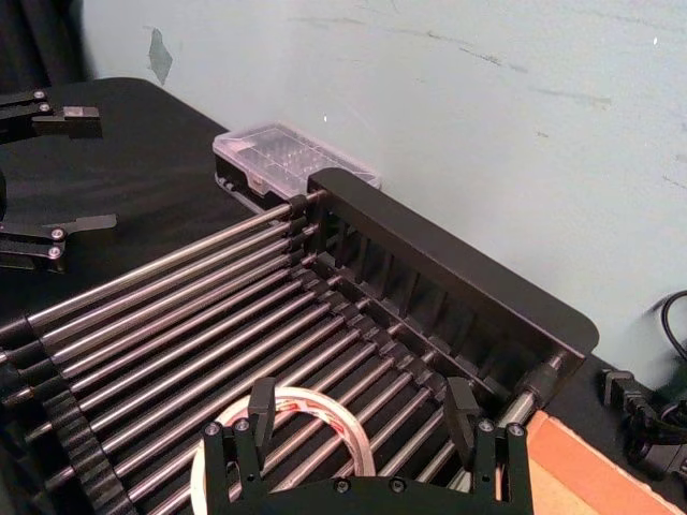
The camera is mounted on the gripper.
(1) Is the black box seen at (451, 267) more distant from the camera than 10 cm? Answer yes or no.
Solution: yes
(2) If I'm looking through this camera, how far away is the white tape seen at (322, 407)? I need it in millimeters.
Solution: 246 mm
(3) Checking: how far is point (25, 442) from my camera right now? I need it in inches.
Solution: 8.5 in
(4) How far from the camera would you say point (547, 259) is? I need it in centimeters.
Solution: 32.3 cm
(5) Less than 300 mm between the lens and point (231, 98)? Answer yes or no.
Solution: no
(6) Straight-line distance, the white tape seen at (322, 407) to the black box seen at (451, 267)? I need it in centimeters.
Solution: 11.2 cm
